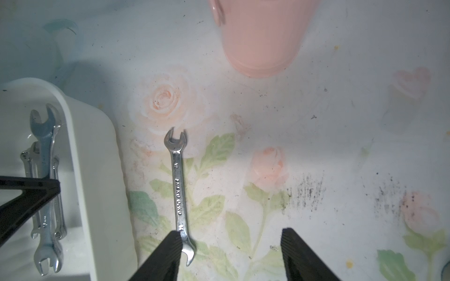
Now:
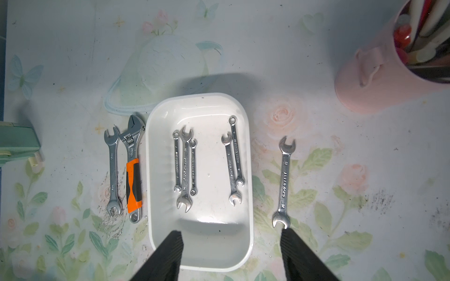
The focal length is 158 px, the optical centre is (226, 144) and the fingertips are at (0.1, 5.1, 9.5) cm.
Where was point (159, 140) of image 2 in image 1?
out of view
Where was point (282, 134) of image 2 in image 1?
[168, 125]
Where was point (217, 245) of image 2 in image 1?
out of view
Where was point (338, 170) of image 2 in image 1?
[246, 161]
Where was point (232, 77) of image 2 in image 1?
[93, 61]
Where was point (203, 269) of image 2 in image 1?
out of view
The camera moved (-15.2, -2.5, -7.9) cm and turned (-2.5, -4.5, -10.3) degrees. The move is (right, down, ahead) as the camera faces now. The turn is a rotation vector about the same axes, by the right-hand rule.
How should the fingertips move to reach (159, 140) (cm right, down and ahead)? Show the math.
In image 1: out of view, so can't triangulate
Depth ~ 28.6 cm
Right of the camera = (x - centre x) * depth / focal length = (159 - 226) * 28.6 / 158 = -12.1 cm
Down from the camera = (y - centre y) * depth / focal length = (140 - 144) * 28.6 / 158 = -0.7 cm
Offset = (right, down, depth) - fingertips = (-12.1, -0.7, 28.6) - (0.1, 5.1, 9.5) = (-12.2, -5.8, 19.1) cm
Would closing now pinch that exact spot? no
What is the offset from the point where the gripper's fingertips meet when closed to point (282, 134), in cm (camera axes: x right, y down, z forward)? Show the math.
In image 1: (168, 125)
Lens distortion: small
Without the rotation = (168, 125) rotated by (2.5, 4.5, 10.3) degrees = (186, 110)
Disparity in x = 186 - 282 = -96 px
Pixels from centre = 186 - 226 = -40 px
Depth = (focal length * move right - pixels from centre * move ahead) / disparity = (158 * (-15.2) - (-40) * (-7.9)) / (-96) = (-2401.6 - 316) / (-96) = -2717.6 / (-96) = 28.3 cm
Right of the camera = (x - centre x) * depth / focal length = (282 - 226) * 28.3 / 158 = 10.0 cm
Down from the camera = (y - centre y) * depth / focal length = (134 - 144) * 28.3 / 158 = -1.8 cm
Offset = (right, down, depth) - fingertips = (10.0, -1.8, 28.3) - (0.1, 5.1, 9.5) = (9.9, -6.9, 18.8) cm
Would closing now pinch that exact spot? no
